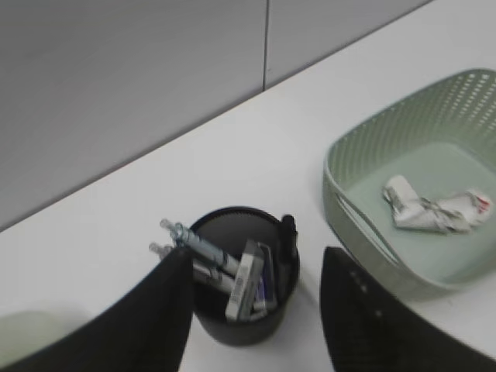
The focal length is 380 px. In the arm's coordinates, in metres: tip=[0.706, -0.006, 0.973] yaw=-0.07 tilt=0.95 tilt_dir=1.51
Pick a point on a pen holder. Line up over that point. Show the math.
Pen holder: at (239, 334)
Going straight down, the gripper lands at: (254, 368)
Offset right in the image ~ -0.011 m
Offset up in the image ~ 0.010 m
Image right, in the arm's axes = (cos(yaw), sin(yaw)) = (cos(-0.07), sin(-0.07)) = (0.998, -0.070)
Image up, in the arm's axes = (-sin(yaw), cos(yaw)) = (0.070, 0.998)
Move = offset right * image right + offset up * image up = -0.011 * (0.998, -0.070) + 0.010 * (0.070, 0.998) = (-0.010, 0.011) m
Target = tip + move = (0.706, -0.006) + (-0.010, 0.011) = (0.696, 0.005) m
Distance to move = sqrt((-0.010)**2 + 0.011**2) = 0.015 m
Lined up before the move (within 0.02 m)? 0.015 < 0.02, so yes
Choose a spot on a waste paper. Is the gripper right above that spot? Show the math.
Waste paper: at (434, 210)
Going straight down, the gripper lands at: (254, 368)
Offset right in the image ~ 0.162 m
Offset up in the image ~ 0.127 m
Image right, in the arm's axes = (cos(yaw), sin(yaw)) = (cos(-0.07), sin(-0.07)) = (0.998, -0.070)
Image up, in the arm's axes = (-sin(yaw), cos(yaw)) = (0.070, 0.998)
Move = offset right * image right + offset up * image up = 0.162 * (0.998, -0.070) + 0.127 * (0.070, 0.998) = (0.171, 0.115) m
Target = tip + move = (0.706, -0.006) + (0.171, 0.115) = (0.877, 0.109) m
Distance to move = sqrt(0.171**2 + 0.115**2) = 0.206 m
Lined up (within 0.02 m)? 0.206 >= 0.02, so no
